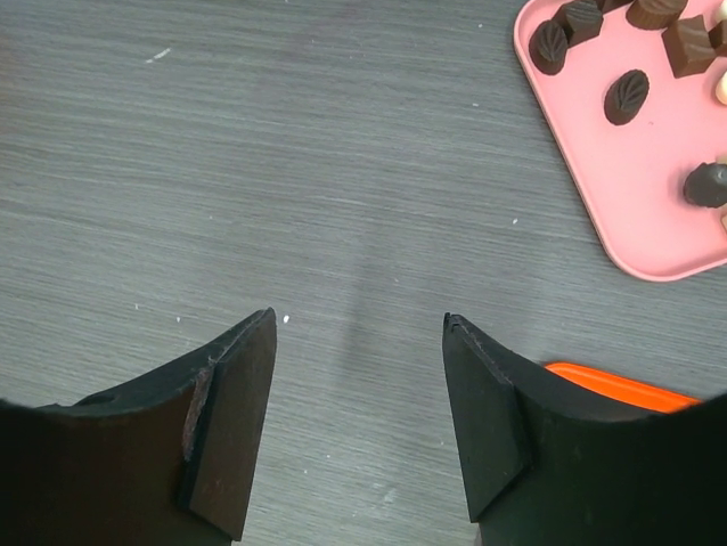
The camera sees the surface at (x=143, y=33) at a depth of 36.2 centimetres.
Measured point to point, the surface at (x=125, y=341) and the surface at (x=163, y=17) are 26.2 centimetres apart.
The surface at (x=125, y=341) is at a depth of 32.4 centimetres.
